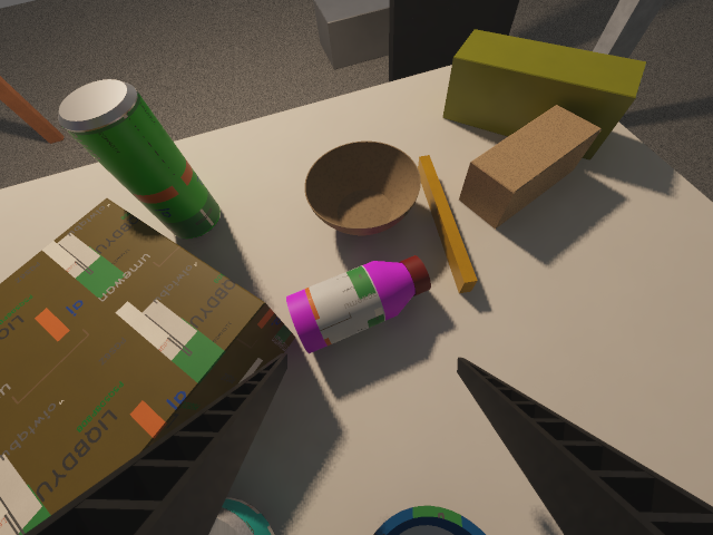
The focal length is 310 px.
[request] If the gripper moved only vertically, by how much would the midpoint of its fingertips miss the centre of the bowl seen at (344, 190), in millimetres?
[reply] approximately 164mm
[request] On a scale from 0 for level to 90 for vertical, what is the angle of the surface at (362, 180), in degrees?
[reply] approximately 49°
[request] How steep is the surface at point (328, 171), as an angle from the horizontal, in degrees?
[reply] approximately 64°
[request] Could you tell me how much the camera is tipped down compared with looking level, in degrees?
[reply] approximately 61°
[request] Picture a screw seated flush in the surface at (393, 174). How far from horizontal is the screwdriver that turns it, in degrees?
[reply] approximately 33°
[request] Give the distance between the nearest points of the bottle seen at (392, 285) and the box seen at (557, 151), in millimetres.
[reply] approximately 90mm
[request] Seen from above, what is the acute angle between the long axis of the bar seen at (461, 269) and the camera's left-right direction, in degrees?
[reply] approximately 81°
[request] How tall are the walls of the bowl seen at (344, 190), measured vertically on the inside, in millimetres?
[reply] approximately 40mm
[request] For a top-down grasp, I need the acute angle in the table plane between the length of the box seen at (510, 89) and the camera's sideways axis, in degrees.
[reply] approximately 31°
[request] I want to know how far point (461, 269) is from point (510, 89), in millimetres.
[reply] approximately 198mm
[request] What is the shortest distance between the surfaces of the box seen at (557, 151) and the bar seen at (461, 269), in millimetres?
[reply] approximately 20mm
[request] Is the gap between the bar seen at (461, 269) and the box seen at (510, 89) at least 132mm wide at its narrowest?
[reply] no
